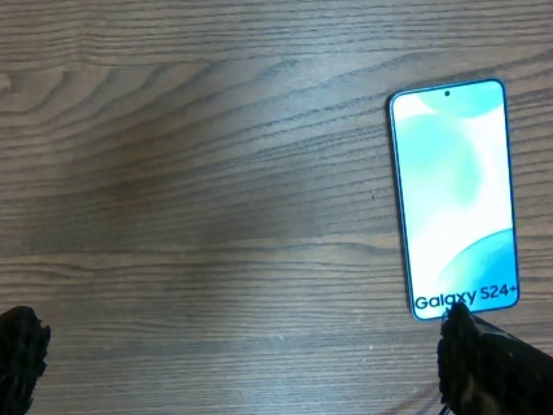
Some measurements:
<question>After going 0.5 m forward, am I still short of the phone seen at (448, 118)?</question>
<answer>No.</answer>
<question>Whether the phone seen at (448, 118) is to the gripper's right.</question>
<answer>Yes.</answer>
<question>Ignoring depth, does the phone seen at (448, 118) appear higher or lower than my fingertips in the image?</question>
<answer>Higher.</answer>
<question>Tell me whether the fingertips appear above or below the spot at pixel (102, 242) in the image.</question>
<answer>Below.</answer>
